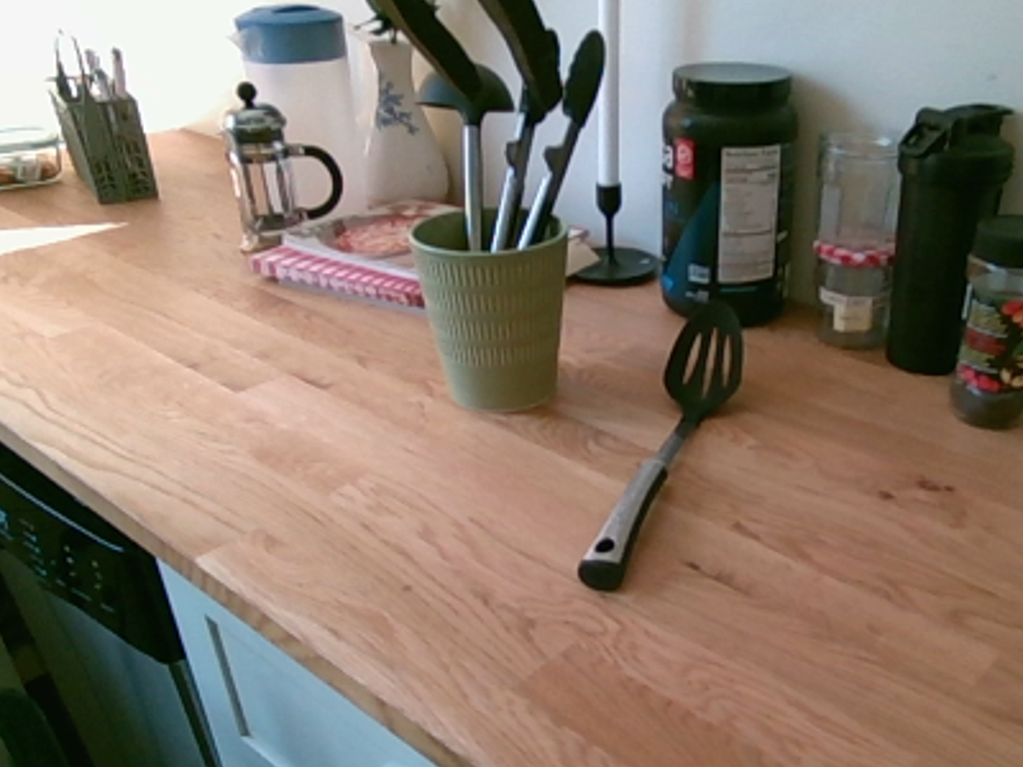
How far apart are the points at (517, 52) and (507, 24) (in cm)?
1.9
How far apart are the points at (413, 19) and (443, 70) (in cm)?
4.0
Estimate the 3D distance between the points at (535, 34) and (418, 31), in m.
0.09
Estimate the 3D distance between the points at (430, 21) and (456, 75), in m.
0.04
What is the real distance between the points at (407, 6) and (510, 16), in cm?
9.1
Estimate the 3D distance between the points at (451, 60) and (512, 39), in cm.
9.2
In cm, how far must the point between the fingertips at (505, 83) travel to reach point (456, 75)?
3.8
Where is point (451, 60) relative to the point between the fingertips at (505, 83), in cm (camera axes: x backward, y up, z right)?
-0.7, 1.8, -3.7
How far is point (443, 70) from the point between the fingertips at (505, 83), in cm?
4.5
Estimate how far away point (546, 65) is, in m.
0.62
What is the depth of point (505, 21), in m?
0.58
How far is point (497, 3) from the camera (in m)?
0.57
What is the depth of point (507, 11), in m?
0.58
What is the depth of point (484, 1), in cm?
57.4
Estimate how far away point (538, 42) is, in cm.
61.2
